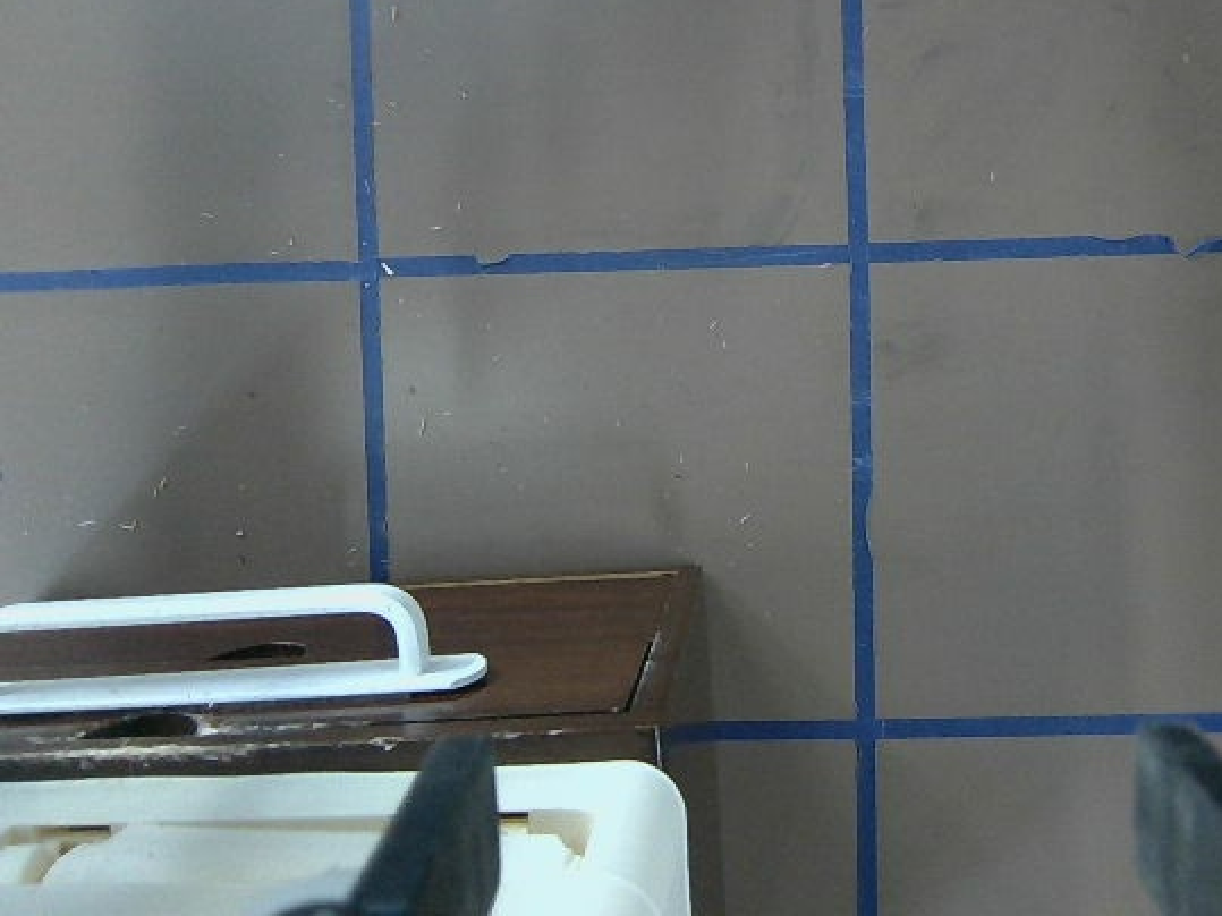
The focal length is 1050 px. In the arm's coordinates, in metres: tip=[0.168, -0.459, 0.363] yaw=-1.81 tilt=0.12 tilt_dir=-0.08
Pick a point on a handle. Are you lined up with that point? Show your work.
Handle: pixel (420, 672)
Going straight down, the gripper lands at: (778, 504)
Error right in the picture ≈ -0.134 m
Error up in the picture ≈ -0.044 m
Picture right, in the arm's axes = (cos(yaw), sin(yaw)) = (cos(-1.81), sin(-1.81)) = (-0.237, -0.972)
Picture up, in the arm's axes = (-sin(yaw), cos(yaw)) = (0.972, -0.237)
Move = error right * picture right + error up * picture up = -0.134 * (-0.237, -0.972) + (-0.044) * (0.972, -0.237) = (-0.011, 0.141) m
Goal = tip + move = (0.168, -0.459) + (-0.011, 0.141) = (0.157, -0.318) m
Distance to move = sqrt((-0.011)^2 + 0.141^2) = 0.141 m
Lined up (within 0.02 m)? 0.141 >= 0.02, so no
